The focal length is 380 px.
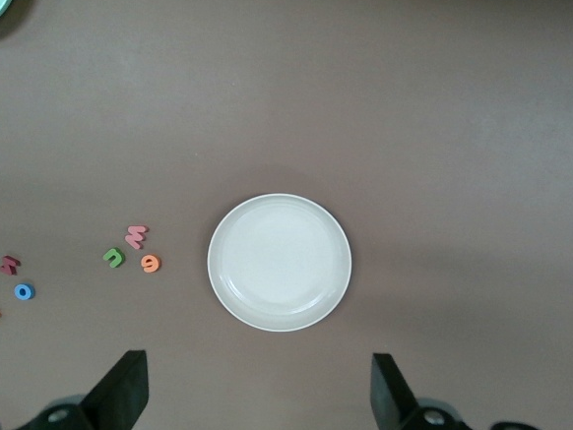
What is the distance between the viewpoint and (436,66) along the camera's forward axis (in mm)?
497

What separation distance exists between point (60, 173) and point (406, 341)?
561mm

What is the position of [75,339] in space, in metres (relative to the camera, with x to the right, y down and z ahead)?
(-0.330, 0.196, 0.588)

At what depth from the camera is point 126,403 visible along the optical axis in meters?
0.128

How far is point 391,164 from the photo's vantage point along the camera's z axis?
0.521 metres

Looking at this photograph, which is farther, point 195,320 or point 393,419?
point 195,320

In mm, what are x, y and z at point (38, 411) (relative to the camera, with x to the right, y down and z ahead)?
(-406, 323, 614)

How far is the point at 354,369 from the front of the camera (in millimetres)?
573

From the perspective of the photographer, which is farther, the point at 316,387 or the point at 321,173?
the point at 316,387

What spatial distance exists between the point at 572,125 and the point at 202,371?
632 millimetres

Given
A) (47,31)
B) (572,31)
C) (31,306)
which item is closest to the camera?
(572,31)

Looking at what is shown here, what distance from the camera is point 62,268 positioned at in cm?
56.8

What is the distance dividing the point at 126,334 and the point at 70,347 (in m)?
0.097

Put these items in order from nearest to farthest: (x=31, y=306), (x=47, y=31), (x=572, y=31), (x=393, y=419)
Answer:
1. (x=393, y=419)
2. (x=572, y=31)
3. (x=47, y=31)
4. (x=31, y=306)

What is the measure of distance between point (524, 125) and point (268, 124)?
0.341 meters

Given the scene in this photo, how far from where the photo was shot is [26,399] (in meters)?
0.611

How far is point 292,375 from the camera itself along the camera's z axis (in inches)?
22.83

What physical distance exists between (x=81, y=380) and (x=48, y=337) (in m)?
0.086

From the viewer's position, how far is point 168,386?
0.594m

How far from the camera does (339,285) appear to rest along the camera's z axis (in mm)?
534

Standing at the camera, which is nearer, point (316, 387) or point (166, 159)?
point (166, 159)

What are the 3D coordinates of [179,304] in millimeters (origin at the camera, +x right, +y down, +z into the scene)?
(-160, 135, 569)

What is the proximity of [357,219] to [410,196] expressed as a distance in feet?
0.257
